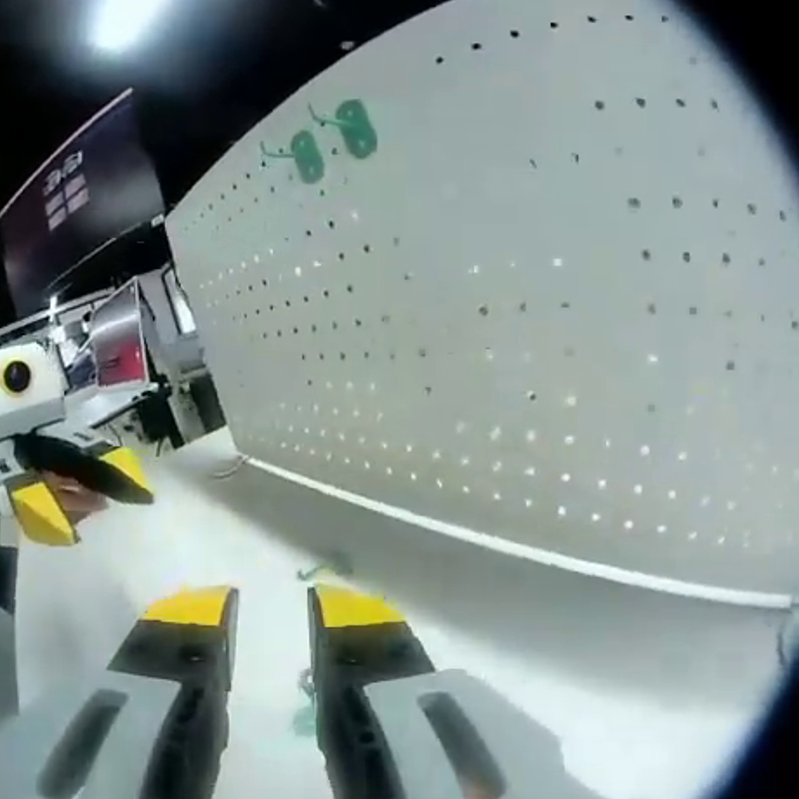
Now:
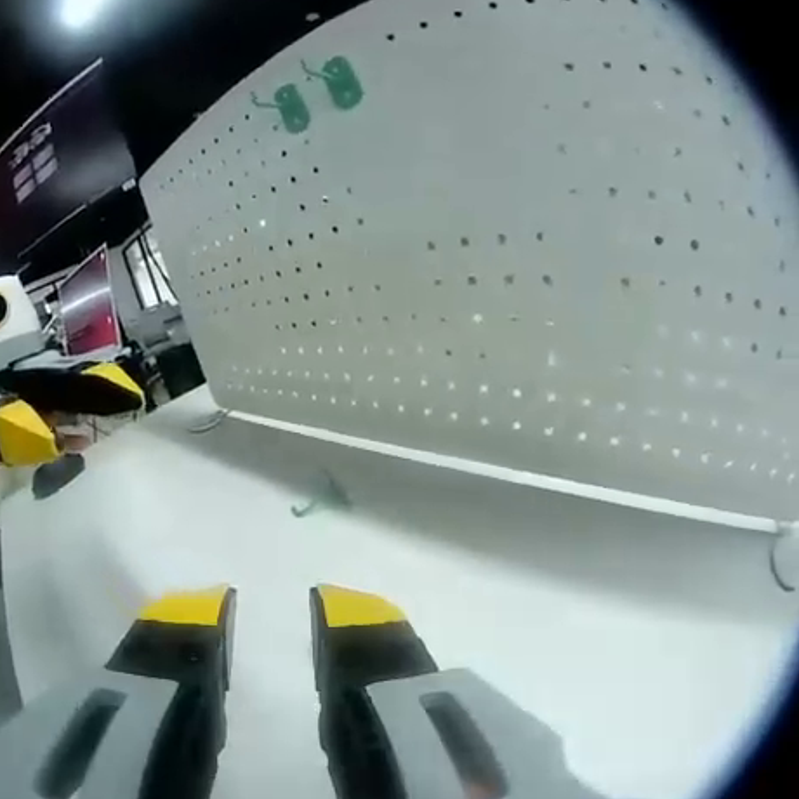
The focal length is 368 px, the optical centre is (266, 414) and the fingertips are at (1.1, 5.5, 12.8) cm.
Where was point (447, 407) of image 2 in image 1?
[459, 480]
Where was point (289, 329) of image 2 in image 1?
[305, 386]
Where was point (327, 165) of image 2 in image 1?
[342, 220]
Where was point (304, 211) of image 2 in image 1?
[320, 266]
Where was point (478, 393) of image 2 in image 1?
[492, 469]
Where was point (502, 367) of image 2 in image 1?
[518, 444]
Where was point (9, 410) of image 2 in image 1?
[29, 493]
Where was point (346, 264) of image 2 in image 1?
[362, 326]
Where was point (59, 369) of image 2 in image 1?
[78, 446]
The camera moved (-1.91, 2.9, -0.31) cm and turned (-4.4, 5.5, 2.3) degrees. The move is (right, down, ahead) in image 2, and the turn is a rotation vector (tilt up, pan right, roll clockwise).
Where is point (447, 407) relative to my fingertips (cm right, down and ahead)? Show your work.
Same point in image 1: (459, 480)
Lens distortion: too large to triangulate
Estimated depth ≈ 26.0 cm
Right of the camera ≈ 13.9 cm
Down from the camera ≈ -0.5 cm
Offset = (right, down, depth) − fingertips = (13.9, -0.5, 26.0) − (1.1, 5.5, 12.8) = (12.8, -6.0, 13.2) cm
Between the fingers? no
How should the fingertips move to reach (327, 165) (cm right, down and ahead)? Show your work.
Same point in image 1: (342, 220)
Lens distortion: too large to triangulate
Estimated depth ≈ 22.7 cm
Right of the camera ≈ 4.5 cm
Down from the camera ≈ -18.6 cm
Offset = (right, down, depth) − fingertips = (4.5, -18.6, 22.7) − (1.1, 5.5, 12.8) = (3.4, -24.1, 9.9) cm
Between the fingers? no
